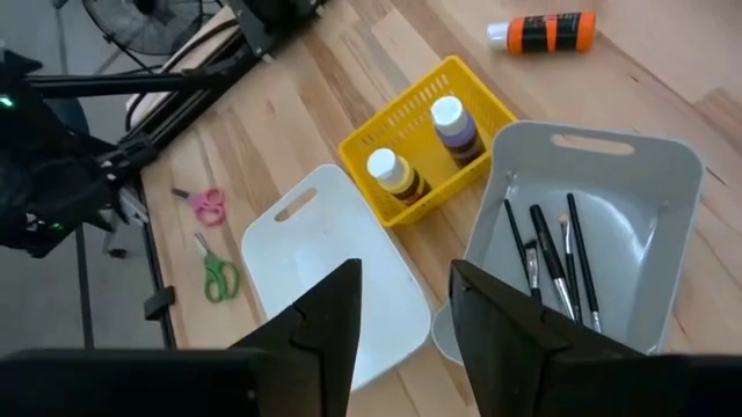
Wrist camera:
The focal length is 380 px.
Is the yellow bottle at pixel (x=402, y=183) narrow enough to be grasped by fingers that can open only to 2 centimetres?
no
State whether the yellow basket at pixel (x=400, y=131) lies to the right or left of the grey plastic bin at pixel (x=632, y=175) as seen in the image.
left
In the photo, compared with the orange bottle at pixel (x=552, y=33), is the grey plastic bin at pixel (x=632, y=175) down or up?
down
Determine if the orange bottle at pixel (x=552, y=33) sits right or left of the yellow basket at pixel (x=400, y=131) in the picture.
right
which way does the orange bottle at pixel (x=552, y=33) need to move to get to the yellow bottle at pixel (x=402, y=183)? left or right?
left
From the yellow bottle at pixel (x=402, y=183), which vertical direction in the image leads to the orange bottle at pixel (x=552, y=33)? Say up or down.
up
